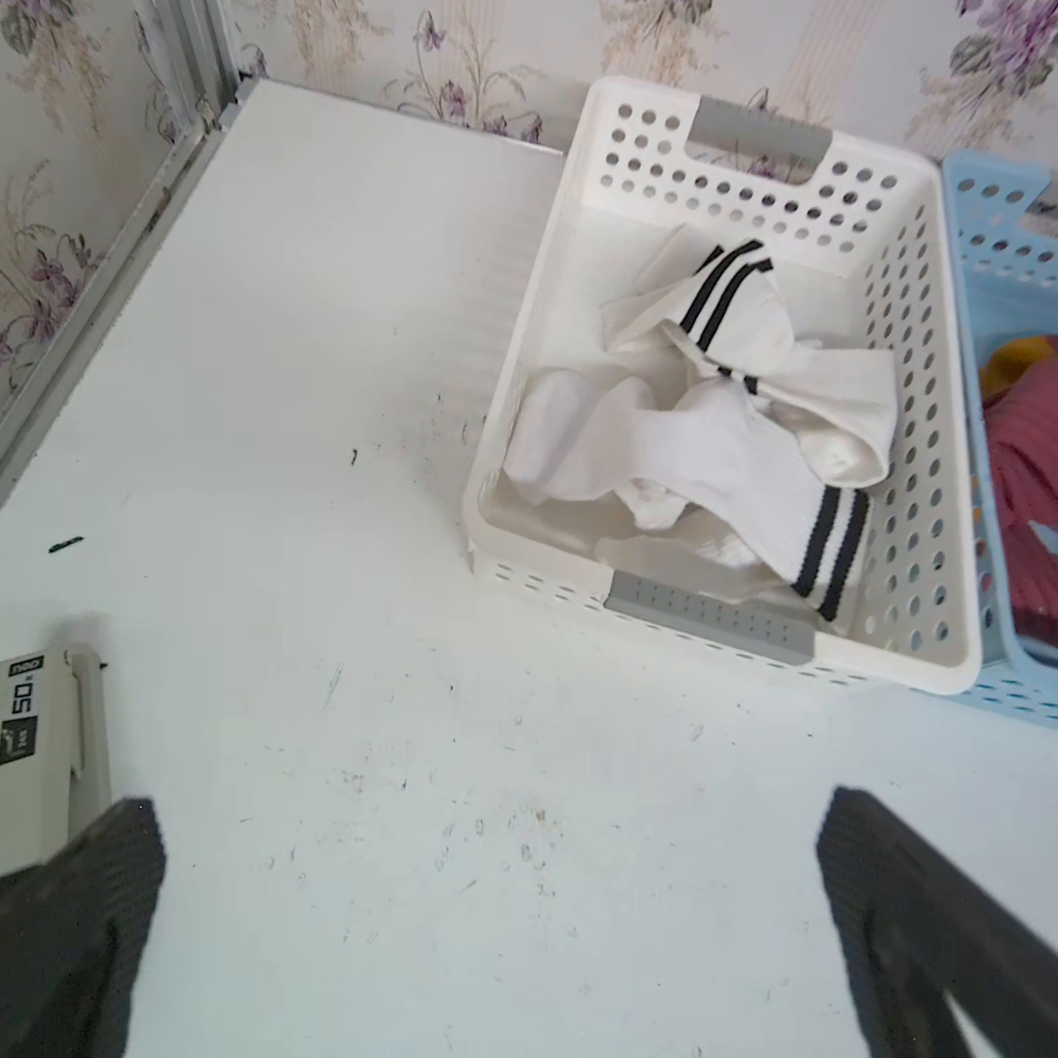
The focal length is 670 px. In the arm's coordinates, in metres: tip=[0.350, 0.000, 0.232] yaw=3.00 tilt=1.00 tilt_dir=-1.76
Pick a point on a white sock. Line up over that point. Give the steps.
White sock: at (590, 442)
Where the gripper would land: (458, 854)
Error right in the image ≈ 0.064 m
Error up in the image ≈ 0.175 m
Image right, in the arm's axes = (cos(yaw), sin(yaw)) = (cos(3.00), sin(3.00)) = (-0.990, 0.141)
Image up, in the arm's axes = (-sin(yaw), cos(yaw)) = (-0.141, -0.990)
Move = error right × image right + error up × image up = 0.064 × (-0.990, 0.141) + 0.175 × (-0.141, -0.990) = (-0.088, -0.164) m
Goal = tip + move = (0.350, 0.000) + (-0.088, -0.164) = (0.262, -0.164) m
Distance to move = √((-0.088)² + (-0.164)²) = 0.186 m
Lined up already (within 0.02 m)? 0.186 ≥ 0.02, so no
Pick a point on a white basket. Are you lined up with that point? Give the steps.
White basket: at (851, 233)
Where the gripper would land: (458, 854)
Error right in the image ≈ 0.244 m
Error up in the image ≈ 0.324 m
Image right, in the arm's axes = (cos(yaw), sin(yaw)) = (cos(3.00), sin(3.00)) = (-0.990, 0.141)
Image up, in the arm's axes = (-sin(yaw), cos(yaw)) = (-0.141, -0.990)
Move = error right × image right + error up × image up = 0.244 × (-0.990, 0.141) + 0.324 × (-0.141, -0.990) = (-0.287, -0.286) m
Goal = tip + move = (0.350, 0.000) + (-0.287, -0.286) = (0.063, -0.286) m
Distance to move = √((-0.287)² + (-0.286)²) = 0.405 m
Lined up (within 0.02 m)? 0.405 ≥ 0.02, so no
